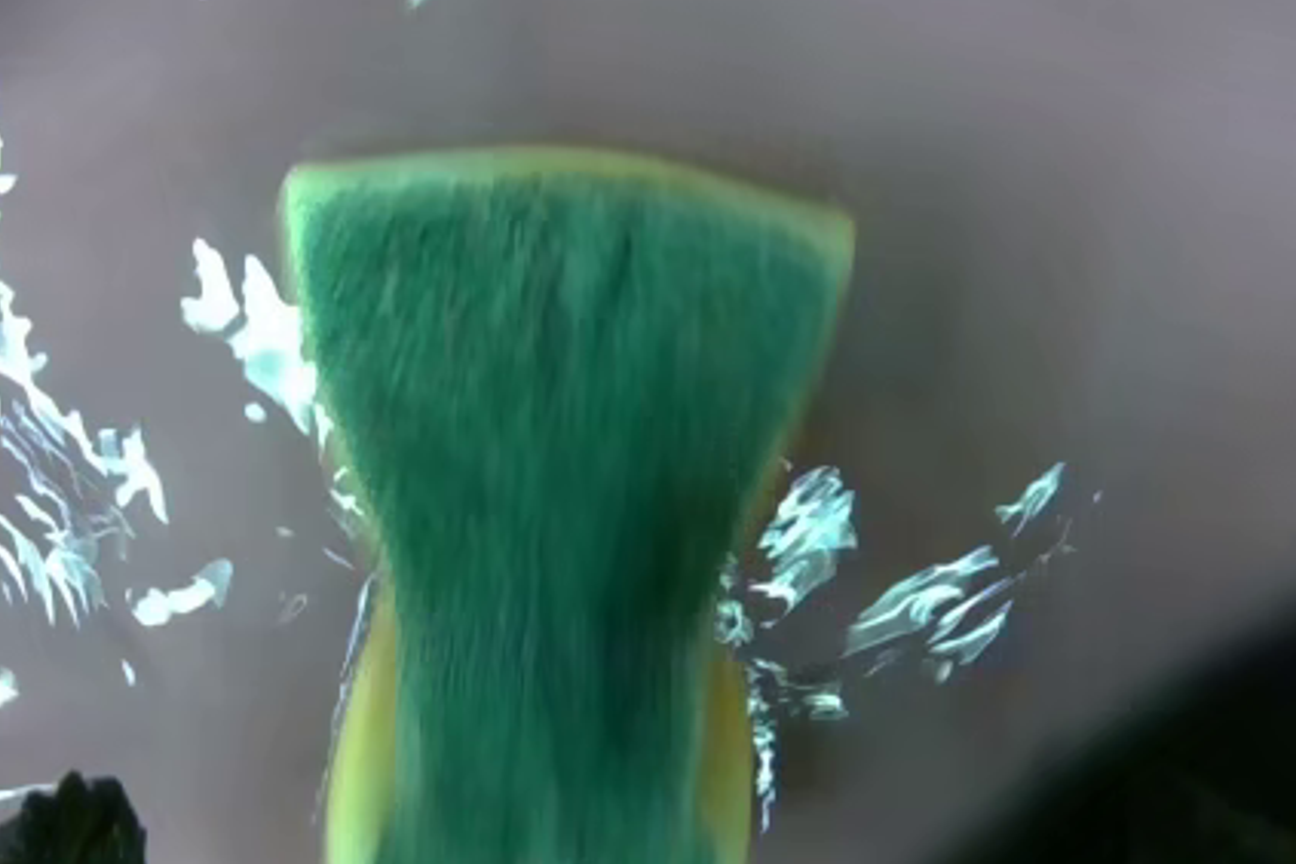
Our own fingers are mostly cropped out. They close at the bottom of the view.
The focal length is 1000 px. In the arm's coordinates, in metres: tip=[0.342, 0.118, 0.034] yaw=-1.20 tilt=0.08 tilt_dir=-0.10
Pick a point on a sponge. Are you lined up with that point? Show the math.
Sponge: at (568, 298)
Going straight down, the gripper lands at: (630, 749)
Offset right in the image: about -0.006 m
Offset up in the image: about 0.048 m
Image right, in the arm's axes = (cos(yaw), sin(yaw)) = (cos(-1.20), sin(-1.20)) = (0.362, -0.932)
Image up, in the arm's axes = (-sin(yaw), cos(yaw)) = (0.932, 0.362)
Move = offset right * image right + offset up * image up = -0.006 * (0.362, -0.932) + 0.048 * (0.932, 0.362) = (0.043, 0.023) m
New position = tip + move = (0.342, 0.118) + (0.043, 0.023) = (0.385, 0.141) m
Length of the move = sqrt(0.043^2 + 0.023^2) = 0.049 m
Lined up (within 0.02 m)? 0.049 >= 0.02, so no
